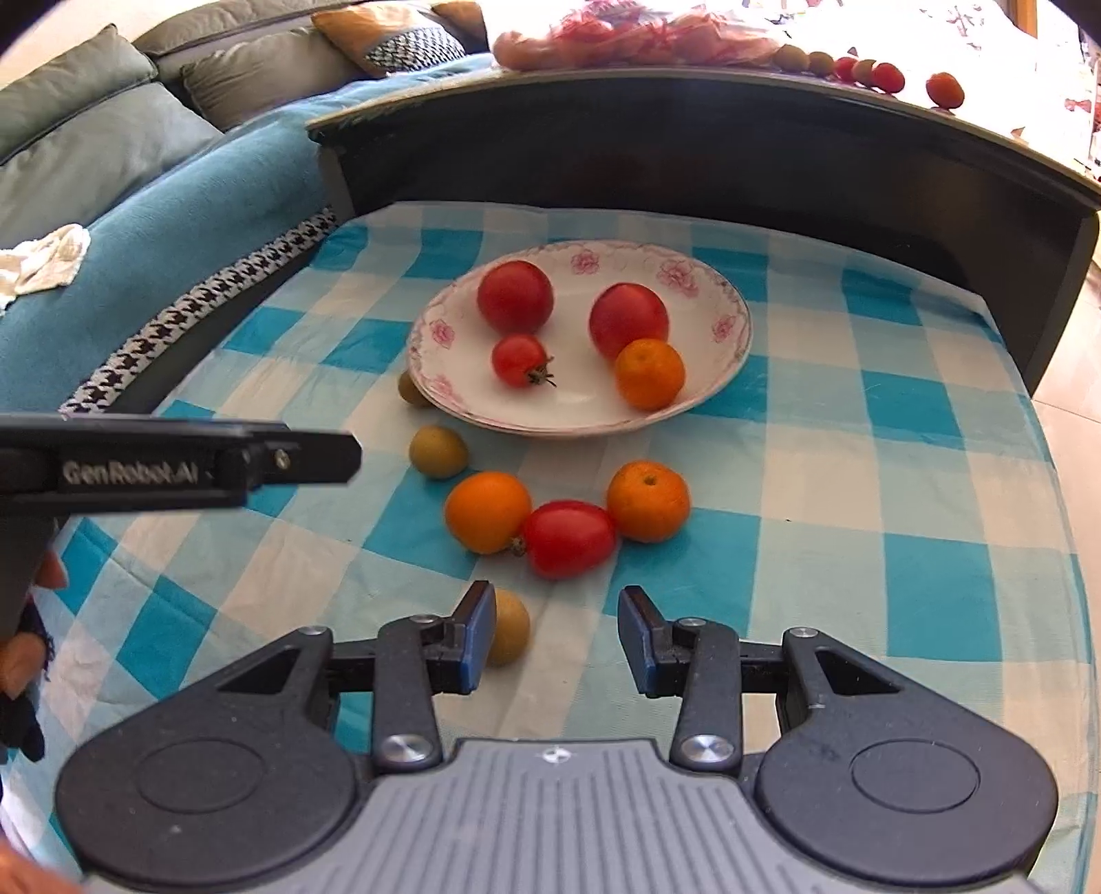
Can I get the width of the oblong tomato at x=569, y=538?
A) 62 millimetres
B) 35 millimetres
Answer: B
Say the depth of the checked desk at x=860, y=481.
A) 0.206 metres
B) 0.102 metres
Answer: A
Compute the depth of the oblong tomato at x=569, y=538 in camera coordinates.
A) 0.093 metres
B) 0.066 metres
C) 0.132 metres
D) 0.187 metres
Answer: D
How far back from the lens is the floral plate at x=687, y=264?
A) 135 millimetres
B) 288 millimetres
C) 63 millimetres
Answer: B
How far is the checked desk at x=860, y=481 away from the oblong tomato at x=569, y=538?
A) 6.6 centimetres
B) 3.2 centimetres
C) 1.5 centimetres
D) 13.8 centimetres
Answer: D
